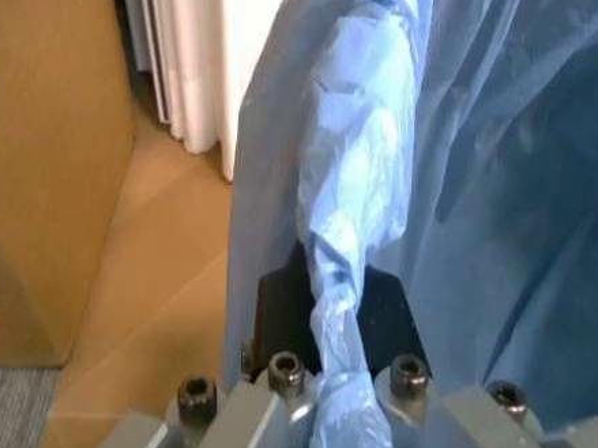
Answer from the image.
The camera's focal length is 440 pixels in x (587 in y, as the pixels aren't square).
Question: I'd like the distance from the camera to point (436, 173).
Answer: 213 mm

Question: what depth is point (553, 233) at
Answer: 224 mm

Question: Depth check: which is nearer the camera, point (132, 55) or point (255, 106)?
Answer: Point (255, 106)

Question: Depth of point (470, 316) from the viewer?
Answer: 242 mm

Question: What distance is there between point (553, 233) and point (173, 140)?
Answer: 592 mm

